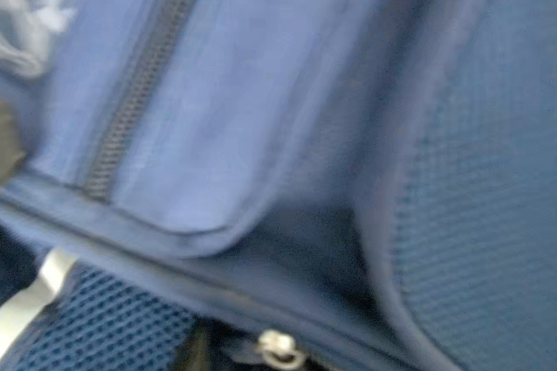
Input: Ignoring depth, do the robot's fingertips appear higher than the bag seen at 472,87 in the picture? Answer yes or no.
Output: No
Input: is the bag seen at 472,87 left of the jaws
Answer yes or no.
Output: No
